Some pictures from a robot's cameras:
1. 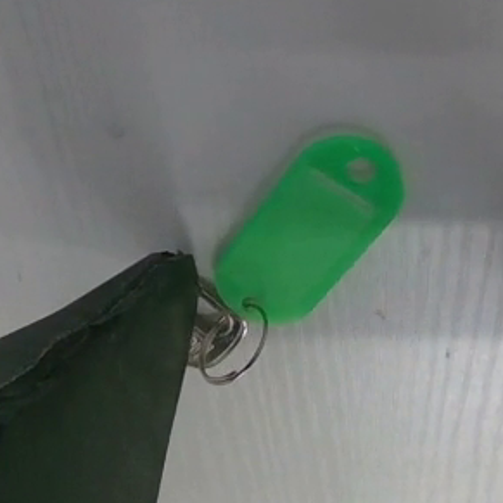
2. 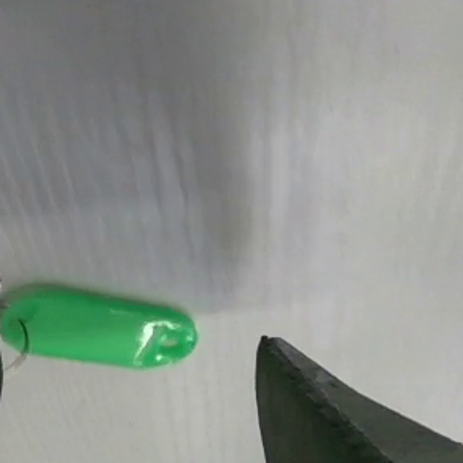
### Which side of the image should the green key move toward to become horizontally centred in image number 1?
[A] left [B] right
A

